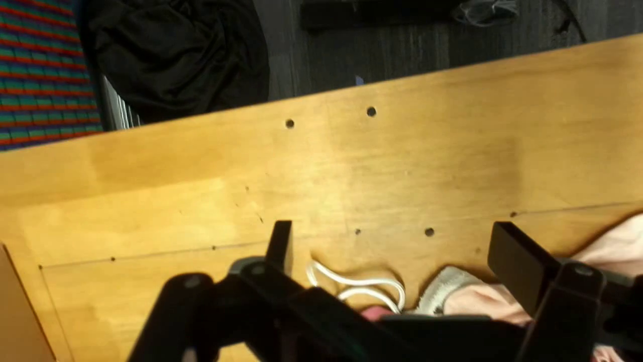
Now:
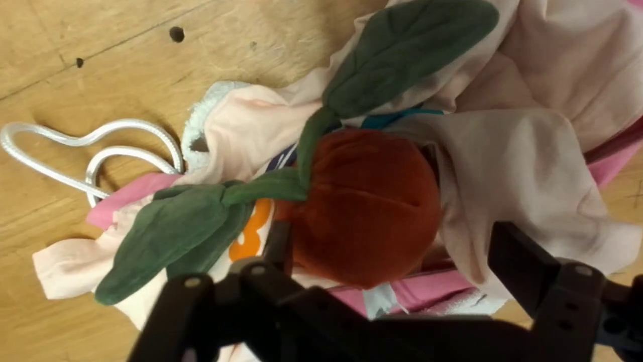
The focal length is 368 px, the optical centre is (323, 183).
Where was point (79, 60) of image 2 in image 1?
[358, 230]
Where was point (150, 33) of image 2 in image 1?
[412, 227]
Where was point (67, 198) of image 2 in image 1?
hidden
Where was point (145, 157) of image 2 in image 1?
[379, 296]
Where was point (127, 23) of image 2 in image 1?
[399, 218]
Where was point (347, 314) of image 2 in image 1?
on the gripper
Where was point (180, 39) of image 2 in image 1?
[430, 235]
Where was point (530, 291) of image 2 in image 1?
on the gripper
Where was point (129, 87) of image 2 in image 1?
[384, 253]
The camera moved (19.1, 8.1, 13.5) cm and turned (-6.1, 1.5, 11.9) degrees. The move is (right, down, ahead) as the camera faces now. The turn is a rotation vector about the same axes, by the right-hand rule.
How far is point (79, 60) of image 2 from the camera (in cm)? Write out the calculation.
Same point in image 1: (358, 230)
Lens distortion: small
Corrected for the turn = (358, 230) rotated by (6.1, -1.5, -11.9) degrees = (353, 184)
Parallax in x = 353 − 79 = 274 px
Pixels from centre = 353 − 323 = 30 px
Depth = (focal length × move right − pixels from centre × move ahead) / parallax = (368 × 19.1 − 30 × 13.5) / 274 = (7028.8 − 405) / 274 = 6623.8 / 274 = 24.2 cm
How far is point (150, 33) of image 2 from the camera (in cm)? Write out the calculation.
Same point in image 1: (412, 227)
Lens distortion: small
Corrected for the turn = (412, 227) rotated by (6.1, -1.5, -11.9) degrees = (405, 170)
Parallax in x = 405 − 150 = 255 px
Pixels from centre = 405 − 323 = 82 px
Depth = (focal length × move right − pixels from centre × move ahead) / parallax = (368 × 19.1 − 82 × 13.5) / 255 = (7028.8 − 1107) / 255 = 5921.8 / 255 = 23.2 cm
